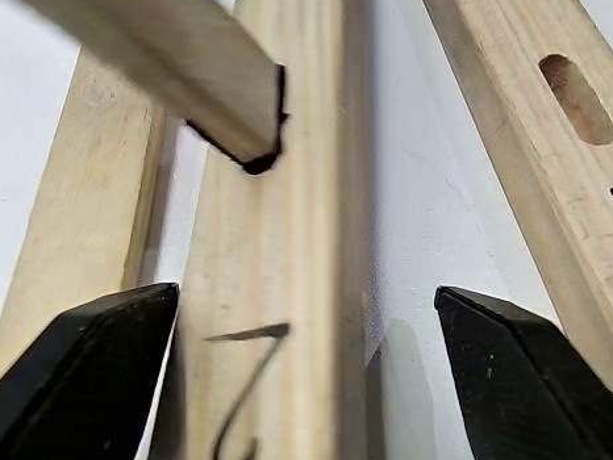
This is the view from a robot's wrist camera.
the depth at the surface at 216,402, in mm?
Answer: 74mm
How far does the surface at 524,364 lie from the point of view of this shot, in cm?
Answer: 6.0cm
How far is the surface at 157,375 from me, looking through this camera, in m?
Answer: 0.081m
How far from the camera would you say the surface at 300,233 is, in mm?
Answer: 84mm
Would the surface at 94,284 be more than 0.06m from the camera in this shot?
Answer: yep
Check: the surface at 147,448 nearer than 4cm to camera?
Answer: nope
